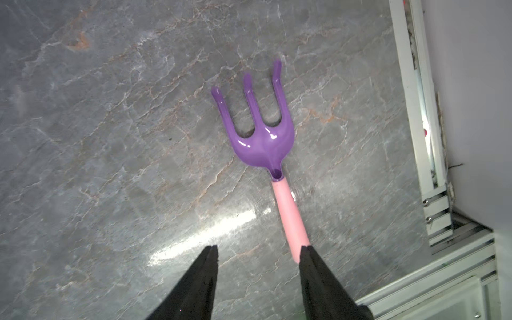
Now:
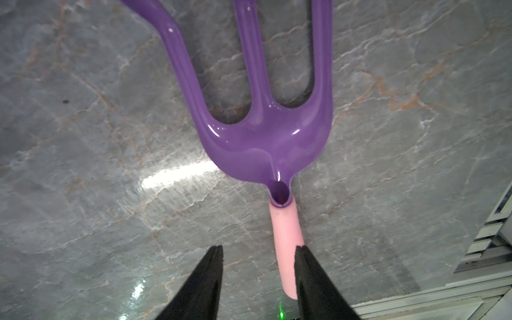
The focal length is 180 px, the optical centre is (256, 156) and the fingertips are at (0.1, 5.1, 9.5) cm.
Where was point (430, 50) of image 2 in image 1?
[329, 94]
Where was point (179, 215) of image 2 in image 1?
[218, 205]
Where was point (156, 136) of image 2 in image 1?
[209, 151]
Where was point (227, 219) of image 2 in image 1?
[247, 205]
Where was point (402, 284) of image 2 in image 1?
[394, 262]
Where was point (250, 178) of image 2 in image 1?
[258, 165]
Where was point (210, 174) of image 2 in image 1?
[236, 172]
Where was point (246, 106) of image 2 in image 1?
[252, 130]
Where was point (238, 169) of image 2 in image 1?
[251, 161]
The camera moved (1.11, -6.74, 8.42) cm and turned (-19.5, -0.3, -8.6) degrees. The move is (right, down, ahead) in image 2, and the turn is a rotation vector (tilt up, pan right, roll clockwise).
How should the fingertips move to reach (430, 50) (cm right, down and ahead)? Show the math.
Match in image 1: (329, 94)
Lens distortion: small
With the camera's turn undone = (329, 94) rotated by (19.5, 0.3, 8.6) degrees = (360, 28)
Shift in x = 360 - 430 = -70 px
Pixels from centre = 360 - 256 = 104 px
Depth = (focal length × move right - pixels from centre × move ahead) / shift = (180 × 1.11 - 104 × 8.42) / (-70) = (199.8 - 875.68) / (-70) = -675.88 / (-70) = 9.7 cm
Right of the camera ≈ 9.4 cm
Down from the camera ≈ -5.3 cm
Offset = (right, down, depth) - fingertips = (9.4, -5.3, 9.7) - (0.1, 5.1, 9.5) = (9.3, -10.4, 0.2) cm
Between the fingers? no
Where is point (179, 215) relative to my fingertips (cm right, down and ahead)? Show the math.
Match in image 1: (218, 205)
Lens distortion: small
With the camera's turn undone = (218, 205) rotated by (19.5, 0.3, 8.6) degrees = (218, 137)
Shift in y = 137 - 215 = -78 px
Pixels from centre = 137 - 156 = -19 px
Depth = (focal length × move down - pixels from centre × move ahead) / shift = (180 × (-6.74) - (-19) × 8.42) / (-78) = (-1213.2 - (-159.98)) / (-78) = -1053.22 / (-78) = 13.5 cm
Right of the camera ≈ -5.8 cm
Down from the camera ≈ 4.2 cm
Offset = (right, down, depth) - fingertips = (-5.8, 4.2, 13.5) - (0.1, 5.1, 9.5) = (-5.9, -0.9, 4.0) cm
Between the fingers? no
